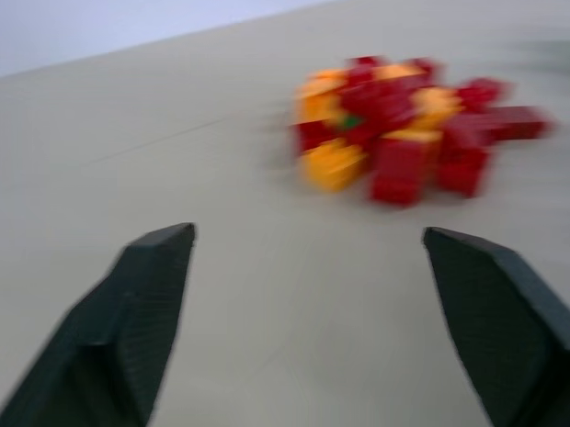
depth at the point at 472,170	230 mm
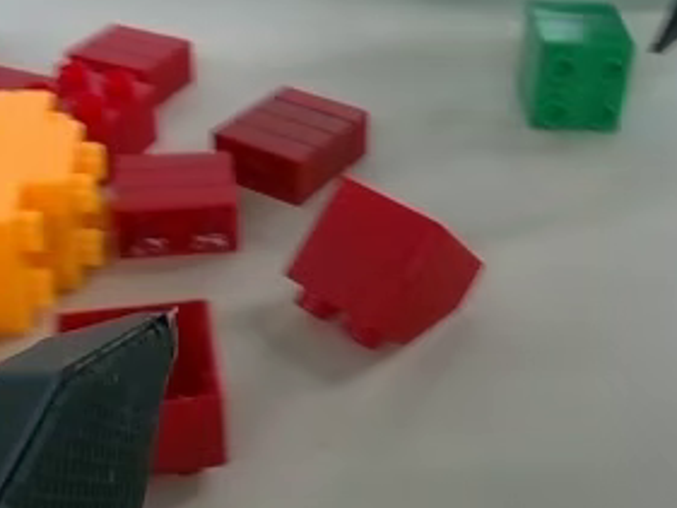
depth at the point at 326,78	351 mm
